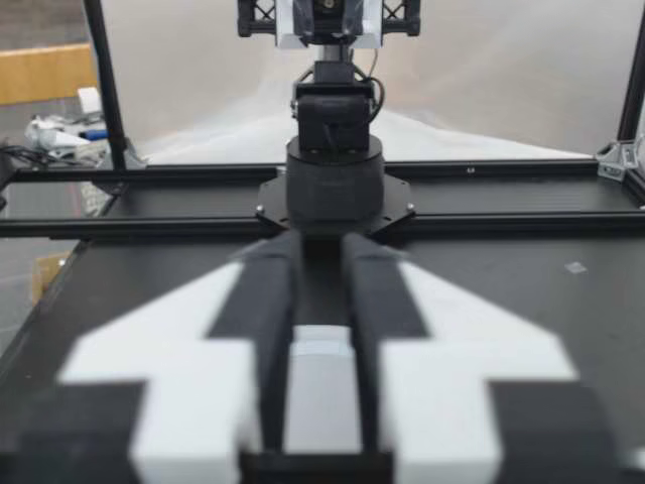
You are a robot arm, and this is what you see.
In this picture, how far from the camera is the point at [318, 126]? Answer in cm. Just the number.
73
Give me the depth of the point at [432, 154]. Answer in cm. Just the number.
103
If I'm looking through this camera, how far away is the point at [68, 53]? Answer in cm. Just the number.
354
Which one is closer to the lens, the point at [593, 137] or the point at [602, 207], in this image?
point at [602, 207]
Depth estimate for the point at [505, 35], please. Answer in cm. Just the number.
99
